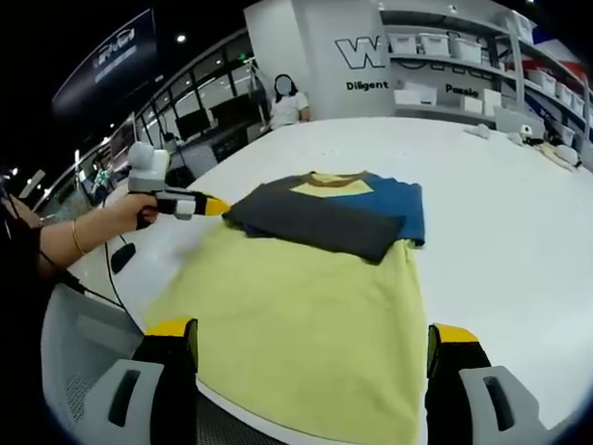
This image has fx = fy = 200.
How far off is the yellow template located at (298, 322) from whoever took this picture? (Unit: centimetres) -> Roughly 19.2 centimetres from the viewpoint.
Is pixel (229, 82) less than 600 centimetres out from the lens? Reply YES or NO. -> YES
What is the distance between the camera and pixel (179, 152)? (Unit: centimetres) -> Looks like 220.1 centimetres.
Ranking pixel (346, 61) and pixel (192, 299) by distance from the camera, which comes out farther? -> I think pixel (346, 61).
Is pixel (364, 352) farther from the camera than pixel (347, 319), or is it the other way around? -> Pixel (347, 319), by depth.
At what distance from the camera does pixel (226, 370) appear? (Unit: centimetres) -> It's roughly 16.0 centimetres from the lens.
